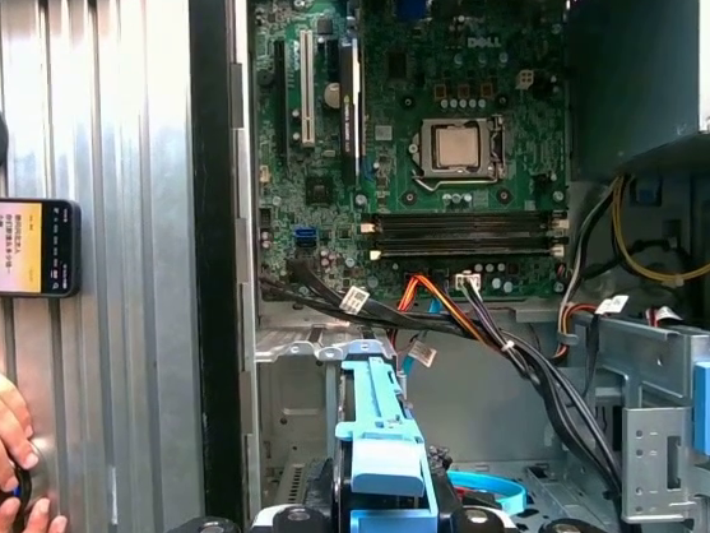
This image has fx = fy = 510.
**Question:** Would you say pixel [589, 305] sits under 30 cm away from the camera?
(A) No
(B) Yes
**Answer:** A

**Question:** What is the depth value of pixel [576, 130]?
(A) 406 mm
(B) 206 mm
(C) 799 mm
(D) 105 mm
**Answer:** A

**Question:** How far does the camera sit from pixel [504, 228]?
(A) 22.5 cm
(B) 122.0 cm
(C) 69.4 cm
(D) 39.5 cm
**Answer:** D

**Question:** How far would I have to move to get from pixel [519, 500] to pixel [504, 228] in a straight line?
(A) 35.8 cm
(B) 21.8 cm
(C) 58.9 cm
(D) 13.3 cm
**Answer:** B

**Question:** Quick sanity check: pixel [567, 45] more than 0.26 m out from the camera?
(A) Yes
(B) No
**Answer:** A

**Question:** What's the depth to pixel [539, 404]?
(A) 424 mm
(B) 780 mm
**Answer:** A

